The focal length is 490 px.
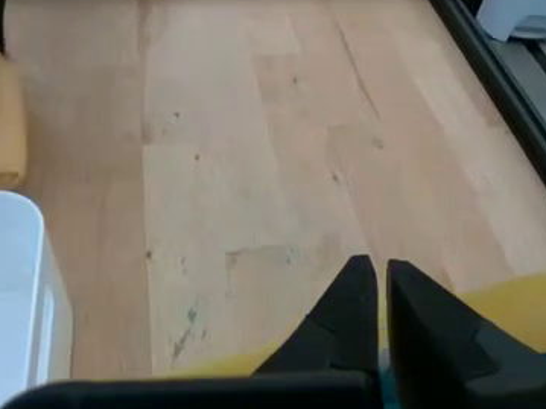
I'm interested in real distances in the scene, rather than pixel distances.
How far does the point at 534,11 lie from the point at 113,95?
6.408 feet

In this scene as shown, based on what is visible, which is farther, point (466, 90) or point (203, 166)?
point (466, 90)

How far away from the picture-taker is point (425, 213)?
0.346 metres

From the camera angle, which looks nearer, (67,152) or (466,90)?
(67,152)

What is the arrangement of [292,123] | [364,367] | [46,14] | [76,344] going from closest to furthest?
[364,367] < [76,344] < [292,123] < [46,14]

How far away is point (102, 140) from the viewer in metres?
0.373

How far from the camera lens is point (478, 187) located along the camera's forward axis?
0.364 meters

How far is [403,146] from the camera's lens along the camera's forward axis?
1.264ft

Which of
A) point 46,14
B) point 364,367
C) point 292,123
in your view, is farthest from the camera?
point 46,14

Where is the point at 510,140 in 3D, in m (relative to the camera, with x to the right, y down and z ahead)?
(0.203, -0.055, 0.397)

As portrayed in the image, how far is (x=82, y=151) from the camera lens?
36.6cm

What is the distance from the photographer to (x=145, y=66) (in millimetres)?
424

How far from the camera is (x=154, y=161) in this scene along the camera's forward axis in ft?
1.190

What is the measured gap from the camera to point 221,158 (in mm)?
368

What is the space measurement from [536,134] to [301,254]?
22.3 cm

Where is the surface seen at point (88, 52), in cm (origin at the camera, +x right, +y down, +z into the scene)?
(-15.2, -12.7, 43.0)

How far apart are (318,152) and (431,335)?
314mm

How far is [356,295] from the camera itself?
0.270 ft

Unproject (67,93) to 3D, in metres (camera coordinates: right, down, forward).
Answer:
(-0.156, -0.086, 0.400)

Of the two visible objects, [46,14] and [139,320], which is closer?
[139,320]

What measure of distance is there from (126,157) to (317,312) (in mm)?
311

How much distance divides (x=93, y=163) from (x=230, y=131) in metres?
0.099

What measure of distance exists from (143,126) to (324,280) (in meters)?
0.182
